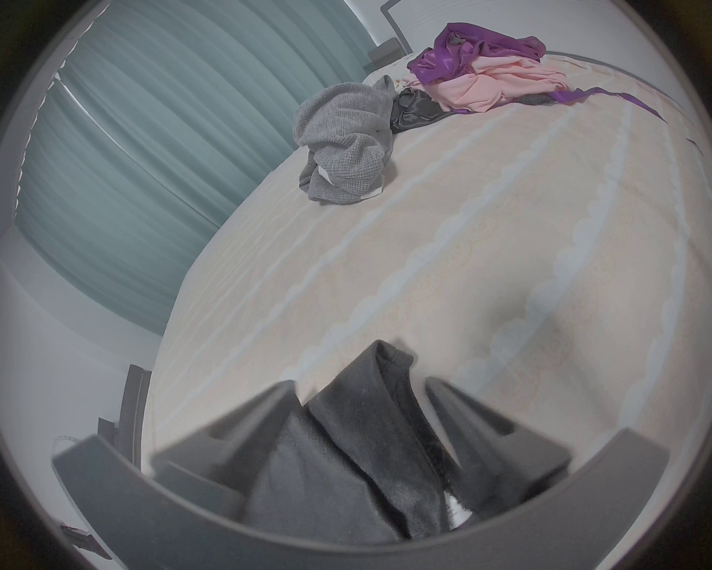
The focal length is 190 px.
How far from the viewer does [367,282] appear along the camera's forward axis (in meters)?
0.15

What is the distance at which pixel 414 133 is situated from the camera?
0.24 meters

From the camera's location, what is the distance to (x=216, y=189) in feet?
3.47

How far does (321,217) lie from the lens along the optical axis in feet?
0.80

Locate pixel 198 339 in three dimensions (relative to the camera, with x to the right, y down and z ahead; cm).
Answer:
(-30.7, 10.7, 30.4)

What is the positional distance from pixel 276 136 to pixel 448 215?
54.87 inches

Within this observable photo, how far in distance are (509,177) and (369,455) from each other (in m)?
0.22

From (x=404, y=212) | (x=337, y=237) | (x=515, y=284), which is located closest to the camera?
(x=515, y=284)

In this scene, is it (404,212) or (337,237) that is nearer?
(404,212)

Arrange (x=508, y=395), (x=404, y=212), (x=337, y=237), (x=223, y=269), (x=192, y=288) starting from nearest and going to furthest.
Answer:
(x=508, y=395) → (x=404, y=212) → (x=337, y=237) → (x=223, y=269) → (x=192, y=288)

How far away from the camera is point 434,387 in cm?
8.3

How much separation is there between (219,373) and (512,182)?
374mm

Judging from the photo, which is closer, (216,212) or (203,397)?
(203,397)

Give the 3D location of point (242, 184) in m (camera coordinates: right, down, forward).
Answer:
(-0.778, -0.687, 1.116)

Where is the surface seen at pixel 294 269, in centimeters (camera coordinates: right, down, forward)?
(-7.0, -1.8, 21.5)

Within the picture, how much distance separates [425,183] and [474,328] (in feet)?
0.48

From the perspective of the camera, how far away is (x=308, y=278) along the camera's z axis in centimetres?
19.2

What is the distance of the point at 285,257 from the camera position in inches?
9.52

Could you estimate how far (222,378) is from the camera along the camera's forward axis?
0.20 meters

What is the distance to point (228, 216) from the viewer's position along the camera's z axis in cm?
120.1

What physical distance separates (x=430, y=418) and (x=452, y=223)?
0.420 feet

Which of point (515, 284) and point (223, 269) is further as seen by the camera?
point (223, 269)

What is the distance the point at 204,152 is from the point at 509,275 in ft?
5.15
